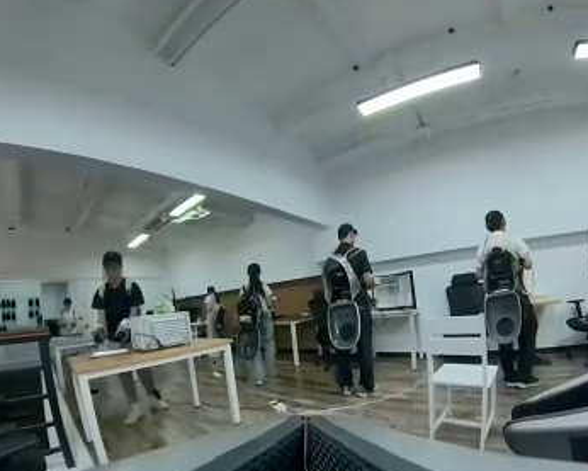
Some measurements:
depth reading for the spot at pixel [345, 65] (metres): 2.6
range to the spot at pixel [398, 194] (metres): 3.5
the spot at pixel [223, 288] camera depth (metres): 5.4
distance camera to the spot at pixel [231, 250] (metres): 5.4
straight-line distance the spot at pixel [398, 194] to the spot at pixel [231, 250] (metres): 3.4
deeper object, the spot at pixel [303, 68] vs the spot at pixel [401, 255]: spot at pixel [401, 255]
the spot at pixel [457, 96] camera range (metres): 2.7
3D dist the spot at pixel [223, 288] to the spot at pixel [401, 255] (metres): 3.8
